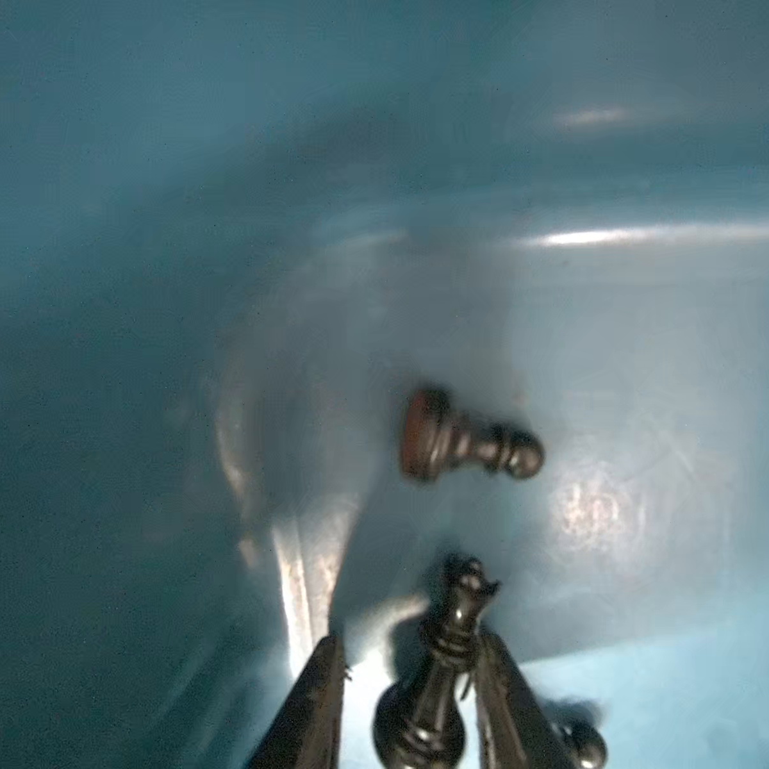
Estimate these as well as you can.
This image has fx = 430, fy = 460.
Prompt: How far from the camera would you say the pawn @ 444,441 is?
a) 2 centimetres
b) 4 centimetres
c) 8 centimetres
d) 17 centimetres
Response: c)

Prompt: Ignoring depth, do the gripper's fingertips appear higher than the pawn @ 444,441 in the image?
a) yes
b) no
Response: b)

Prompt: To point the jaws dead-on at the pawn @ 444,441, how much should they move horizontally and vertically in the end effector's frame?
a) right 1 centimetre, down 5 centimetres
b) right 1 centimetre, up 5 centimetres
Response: b)

